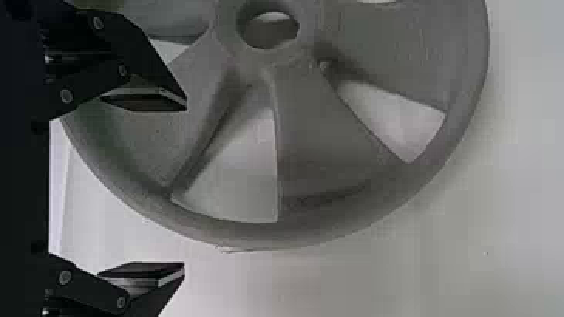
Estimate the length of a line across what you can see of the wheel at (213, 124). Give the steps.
Real size: about 25.0 cm
Endpoints: (62, 124), (467, 124)
Apparent size = 467 - 62 = 405 px
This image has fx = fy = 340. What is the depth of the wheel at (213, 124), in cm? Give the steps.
Depth = focal length * real size / apparent size = 340 * 25.0 / 405 = 21.0 cm
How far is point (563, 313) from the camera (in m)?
0.225
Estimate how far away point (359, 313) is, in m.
0.227
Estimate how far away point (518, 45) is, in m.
0.265
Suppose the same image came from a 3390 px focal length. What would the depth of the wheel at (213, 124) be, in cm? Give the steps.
Depth = focal length * real size / apparent size = 3390 * 25.0 / 405 = 209.3 cm
